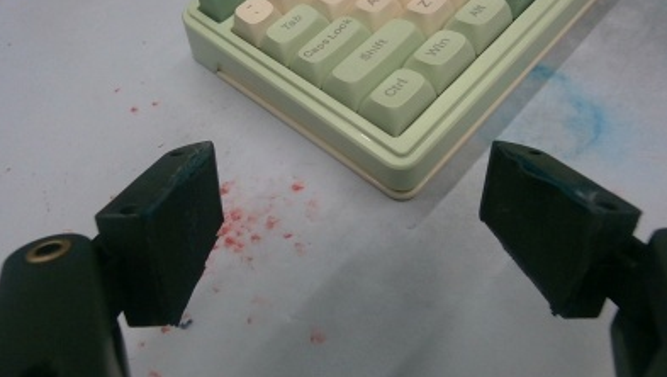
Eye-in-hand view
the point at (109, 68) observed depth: 22 cm
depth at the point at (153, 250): 7 cm
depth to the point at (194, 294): 13 cm
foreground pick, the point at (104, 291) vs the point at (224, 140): the point at (104, 291)
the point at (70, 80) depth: 22 cm
